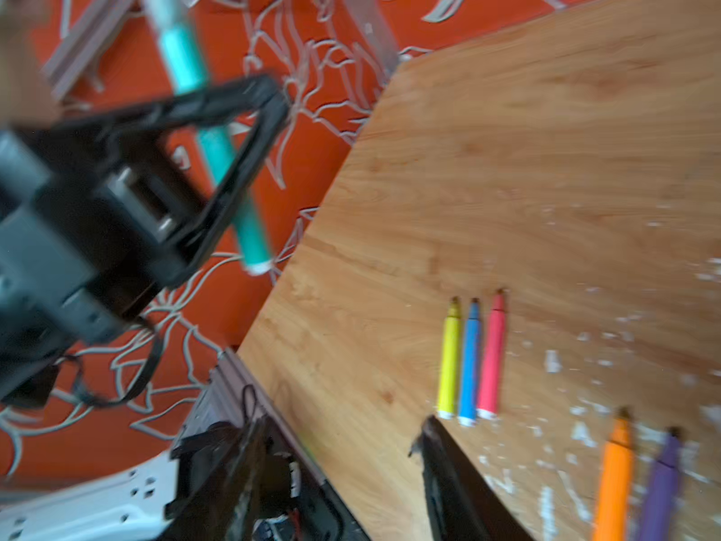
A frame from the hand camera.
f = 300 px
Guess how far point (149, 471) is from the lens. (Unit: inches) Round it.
12 inches or so.
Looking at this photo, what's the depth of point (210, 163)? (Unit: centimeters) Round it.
It's roughly 13 centimeters from the lens.
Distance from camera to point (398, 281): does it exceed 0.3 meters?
yes
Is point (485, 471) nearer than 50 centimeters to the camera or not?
yes
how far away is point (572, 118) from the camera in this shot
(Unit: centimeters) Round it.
Its depth is about 38 centimeters.
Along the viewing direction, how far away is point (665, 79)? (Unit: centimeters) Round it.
Looks like 34 centimeters.
